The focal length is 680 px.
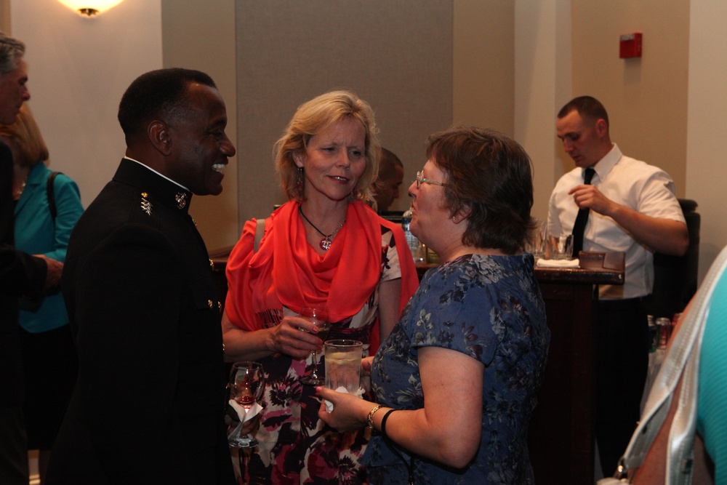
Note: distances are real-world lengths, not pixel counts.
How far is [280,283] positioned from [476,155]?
968mm

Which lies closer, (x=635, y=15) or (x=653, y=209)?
(x=653, y=209)

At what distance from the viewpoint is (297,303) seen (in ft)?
7.80

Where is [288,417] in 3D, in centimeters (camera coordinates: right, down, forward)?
(-26, 60, 232)

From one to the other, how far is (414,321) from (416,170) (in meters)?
4.47

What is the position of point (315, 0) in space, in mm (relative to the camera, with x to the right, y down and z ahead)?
(-404, -2025, 5723)

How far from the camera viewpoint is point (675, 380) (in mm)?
1059

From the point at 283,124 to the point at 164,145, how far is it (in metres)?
4.14

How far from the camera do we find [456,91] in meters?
6.08

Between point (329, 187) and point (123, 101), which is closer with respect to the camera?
point (123, 101)

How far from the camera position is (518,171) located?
67.0 inches

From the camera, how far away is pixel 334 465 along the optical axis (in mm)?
2252

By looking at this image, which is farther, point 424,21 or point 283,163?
point 424,21

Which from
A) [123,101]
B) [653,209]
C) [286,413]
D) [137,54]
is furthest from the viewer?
[137,54]

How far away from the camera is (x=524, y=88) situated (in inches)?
244

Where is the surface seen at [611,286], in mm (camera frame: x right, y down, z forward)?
(1484, 265, 4090)

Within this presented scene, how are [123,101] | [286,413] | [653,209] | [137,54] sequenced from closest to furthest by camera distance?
[123,101], [286,413], [653,209], [137,54]

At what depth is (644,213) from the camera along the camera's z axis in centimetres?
412

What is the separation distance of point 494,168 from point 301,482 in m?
1.26

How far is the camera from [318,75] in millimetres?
5746

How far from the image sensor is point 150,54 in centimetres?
515

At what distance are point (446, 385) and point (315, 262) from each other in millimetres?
1042

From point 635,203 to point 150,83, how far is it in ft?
11.3
